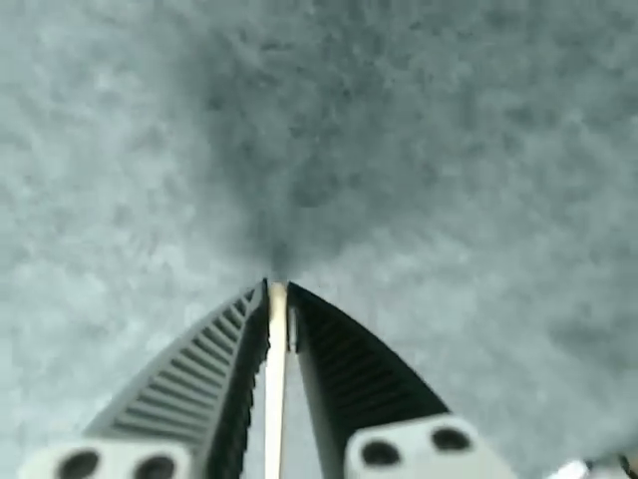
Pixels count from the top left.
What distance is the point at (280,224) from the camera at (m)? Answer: 0.126
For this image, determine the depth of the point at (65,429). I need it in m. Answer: 0.154
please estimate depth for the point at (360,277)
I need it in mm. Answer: 138
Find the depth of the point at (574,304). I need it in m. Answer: 0.153
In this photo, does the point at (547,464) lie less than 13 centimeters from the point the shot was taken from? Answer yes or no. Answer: no
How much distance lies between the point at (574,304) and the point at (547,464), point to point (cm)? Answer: 8.8
